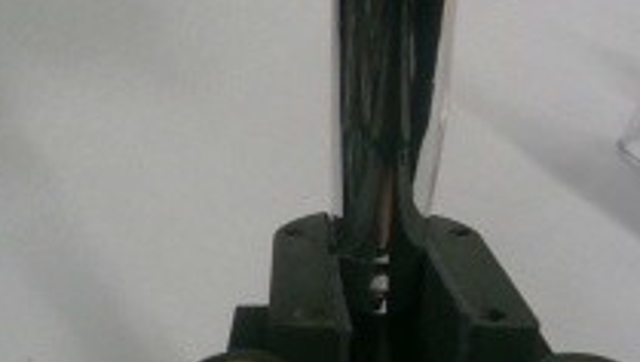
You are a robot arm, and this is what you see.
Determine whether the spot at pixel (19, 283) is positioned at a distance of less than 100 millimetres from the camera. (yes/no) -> no
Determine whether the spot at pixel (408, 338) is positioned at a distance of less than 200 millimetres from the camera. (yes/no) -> yes
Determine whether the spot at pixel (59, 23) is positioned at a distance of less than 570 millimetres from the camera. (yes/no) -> yes
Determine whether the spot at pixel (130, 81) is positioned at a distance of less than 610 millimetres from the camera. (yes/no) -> yes
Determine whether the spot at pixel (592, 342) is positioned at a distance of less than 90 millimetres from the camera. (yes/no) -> no
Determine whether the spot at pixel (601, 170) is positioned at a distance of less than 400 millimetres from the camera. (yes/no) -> yes
